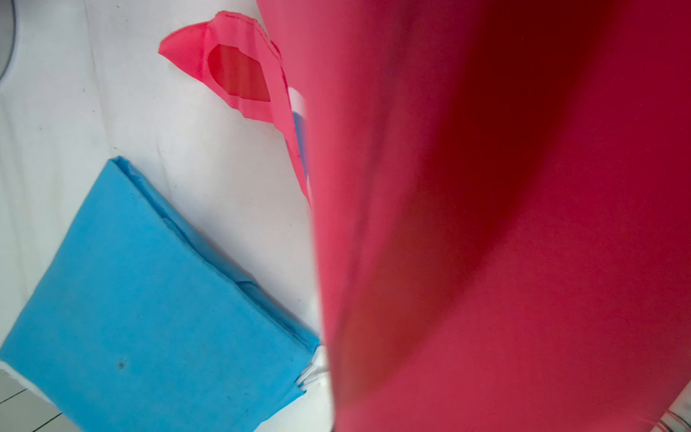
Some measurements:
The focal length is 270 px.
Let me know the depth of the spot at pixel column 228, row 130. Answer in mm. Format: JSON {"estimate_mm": 222}
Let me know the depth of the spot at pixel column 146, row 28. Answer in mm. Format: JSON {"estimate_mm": 223}
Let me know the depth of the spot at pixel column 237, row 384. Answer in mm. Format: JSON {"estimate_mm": 244}
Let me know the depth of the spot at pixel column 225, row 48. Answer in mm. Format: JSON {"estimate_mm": 203}
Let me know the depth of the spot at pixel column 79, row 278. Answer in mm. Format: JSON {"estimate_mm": 275}
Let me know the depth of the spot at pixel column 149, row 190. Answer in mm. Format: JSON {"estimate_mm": 247}
